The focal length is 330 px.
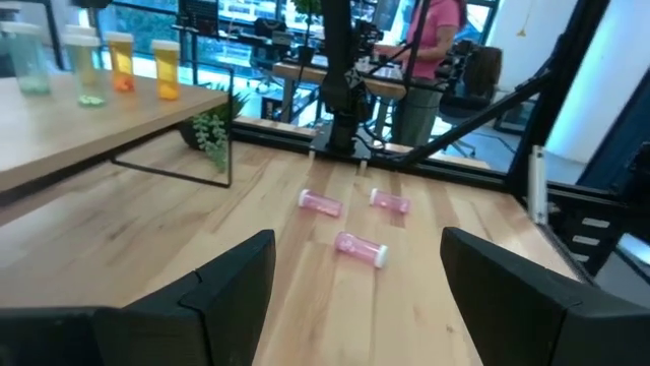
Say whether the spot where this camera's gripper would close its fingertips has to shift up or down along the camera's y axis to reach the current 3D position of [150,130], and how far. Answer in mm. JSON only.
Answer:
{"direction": "up", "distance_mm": 72}

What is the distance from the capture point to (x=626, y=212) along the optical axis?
0.64 meters

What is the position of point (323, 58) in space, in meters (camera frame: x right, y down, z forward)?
(-0.031, -0.799, 2.057)

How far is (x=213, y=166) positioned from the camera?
56.9 centimetres

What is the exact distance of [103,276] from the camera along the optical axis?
318mm

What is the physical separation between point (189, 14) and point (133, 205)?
4186 mm

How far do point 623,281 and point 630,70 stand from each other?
2494 millimetres

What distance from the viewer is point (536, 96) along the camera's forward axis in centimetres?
61.3

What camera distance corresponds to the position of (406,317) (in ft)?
1.08

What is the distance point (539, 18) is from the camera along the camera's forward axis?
3717 millimetres

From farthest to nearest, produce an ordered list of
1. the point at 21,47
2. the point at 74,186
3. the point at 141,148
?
1. the point at 141,148
2. the point at 74,186
3. the point at 21,47

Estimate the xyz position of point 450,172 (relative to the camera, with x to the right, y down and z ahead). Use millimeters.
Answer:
(251, -28, 677)

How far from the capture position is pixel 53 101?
0.31m

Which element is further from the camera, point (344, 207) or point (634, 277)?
point (634, 277)

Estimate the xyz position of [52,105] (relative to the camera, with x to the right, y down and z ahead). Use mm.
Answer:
(-255, -75, 300)

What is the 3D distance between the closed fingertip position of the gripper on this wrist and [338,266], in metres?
0.28

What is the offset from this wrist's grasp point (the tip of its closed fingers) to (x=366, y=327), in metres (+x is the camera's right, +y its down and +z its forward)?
(0.026, 0.115, 0.201)

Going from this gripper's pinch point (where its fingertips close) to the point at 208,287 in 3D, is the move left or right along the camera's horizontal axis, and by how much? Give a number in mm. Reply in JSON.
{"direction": "left", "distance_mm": 35}

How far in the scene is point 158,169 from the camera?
531 millimetres

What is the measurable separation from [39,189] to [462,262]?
54.2 centimetres

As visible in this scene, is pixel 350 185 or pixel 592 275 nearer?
pixel 350 185

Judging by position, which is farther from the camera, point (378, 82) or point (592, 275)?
point (378, 82)

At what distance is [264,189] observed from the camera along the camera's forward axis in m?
0.53

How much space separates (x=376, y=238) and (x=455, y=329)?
0.511 feet

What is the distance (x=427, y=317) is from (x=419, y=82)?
186.2 centimetres

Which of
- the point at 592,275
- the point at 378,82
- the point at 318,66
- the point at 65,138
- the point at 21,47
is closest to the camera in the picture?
the point at 65,138

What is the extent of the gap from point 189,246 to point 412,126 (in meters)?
1.94
